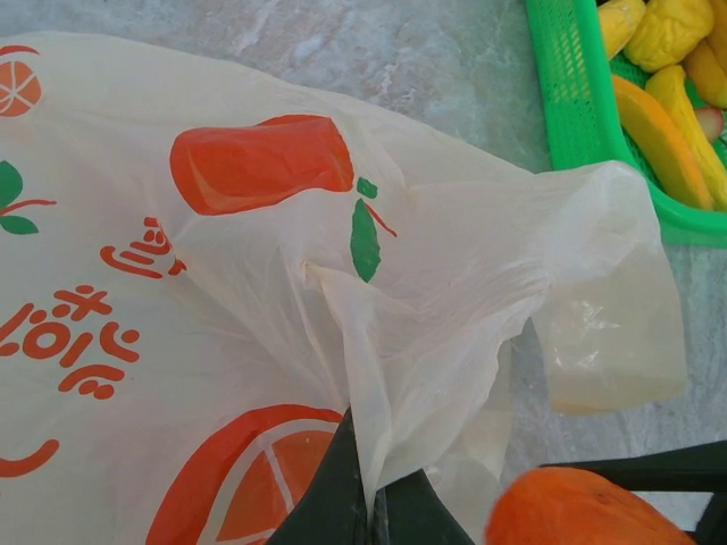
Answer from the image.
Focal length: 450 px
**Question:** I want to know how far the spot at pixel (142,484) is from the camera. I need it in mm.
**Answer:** approximately 209 millimeters

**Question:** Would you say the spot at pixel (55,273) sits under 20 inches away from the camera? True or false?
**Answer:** true

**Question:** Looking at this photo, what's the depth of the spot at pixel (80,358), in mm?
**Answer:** approximately 229 millimeters

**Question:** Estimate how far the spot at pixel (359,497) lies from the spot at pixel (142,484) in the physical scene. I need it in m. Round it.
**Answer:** approximately 0.19 meters

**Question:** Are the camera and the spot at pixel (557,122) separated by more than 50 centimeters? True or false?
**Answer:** false

